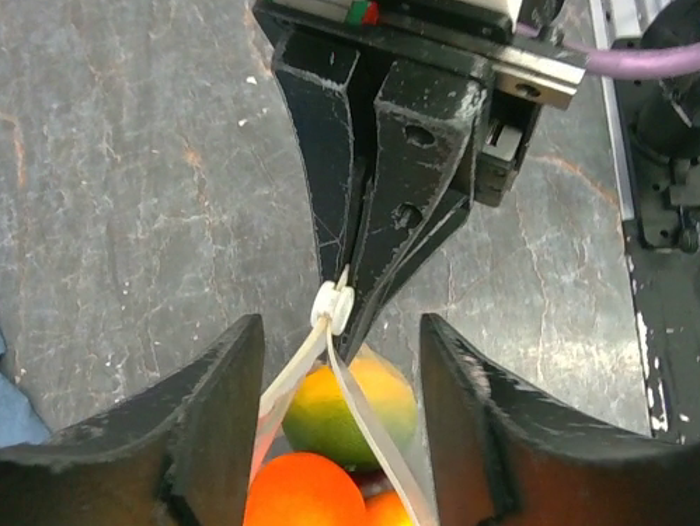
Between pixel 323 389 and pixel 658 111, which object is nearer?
pixel 323 389

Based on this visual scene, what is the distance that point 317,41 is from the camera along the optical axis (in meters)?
0.126

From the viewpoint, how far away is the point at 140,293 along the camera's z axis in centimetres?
46.1

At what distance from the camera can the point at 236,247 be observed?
0.465m

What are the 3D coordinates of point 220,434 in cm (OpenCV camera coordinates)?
(-2.2, 2.9, 9.3)

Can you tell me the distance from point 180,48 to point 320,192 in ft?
1.501

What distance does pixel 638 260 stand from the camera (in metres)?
0.424

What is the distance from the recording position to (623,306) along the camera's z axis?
414 millimetres

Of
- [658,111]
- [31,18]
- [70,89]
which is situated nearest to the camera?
[658,111]

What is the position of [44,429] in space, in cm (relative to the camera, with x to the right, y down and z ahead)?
(-23.9, 13.0, 42.5)

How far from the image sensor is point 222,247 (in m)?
0.467

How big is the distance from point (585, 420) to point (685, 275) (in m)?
0.402

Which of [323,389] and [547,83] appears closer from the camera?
[547,83]

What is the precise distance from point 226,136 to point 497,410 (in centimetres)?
46.3

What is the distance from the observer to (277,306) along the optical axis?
44.4 centimetres

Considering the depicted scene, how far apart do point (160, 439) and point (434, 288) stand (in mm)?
376

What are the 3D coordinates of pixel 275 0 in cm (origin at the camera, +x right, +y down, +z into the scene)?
(-1.8, -6.3, 12.9)

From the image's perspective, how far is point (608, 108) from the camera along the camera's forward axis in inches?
18.50

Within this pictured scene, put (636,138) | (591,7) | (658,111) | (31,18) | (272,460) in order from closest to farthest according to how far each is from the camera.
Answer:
(272,460), (658,111), (636,138), (591,7), (31,18)

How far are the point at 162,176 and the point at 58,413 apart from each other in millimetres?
217

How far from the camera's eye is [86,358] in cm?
44.7

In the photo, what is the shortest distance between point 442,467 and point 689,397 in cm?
36.1

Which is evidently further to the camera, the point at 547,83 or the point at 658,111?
the point at 658,111
